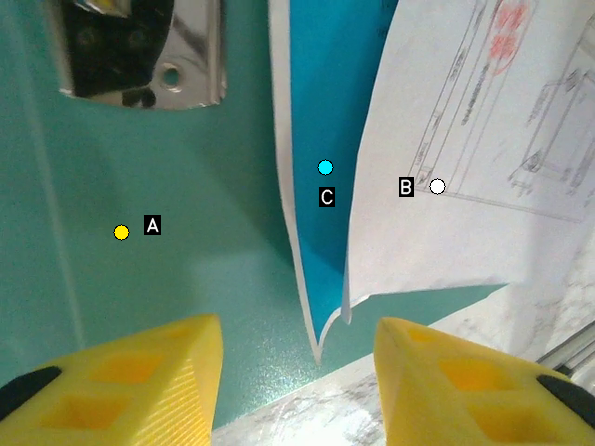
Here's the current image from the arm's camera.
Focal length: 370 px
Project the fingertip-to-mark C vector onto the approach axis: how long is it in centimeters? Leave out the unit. 3
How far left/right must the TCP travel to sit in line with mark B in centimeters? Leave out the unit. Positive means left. -5
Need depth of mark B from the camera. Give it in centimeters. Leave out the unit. 14
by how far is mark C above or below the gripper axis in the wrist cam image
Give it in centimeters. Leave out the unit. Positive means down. -3
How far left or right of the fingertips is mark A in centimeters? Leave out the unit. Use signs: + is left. +4
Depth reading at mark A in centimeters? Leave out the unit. 8
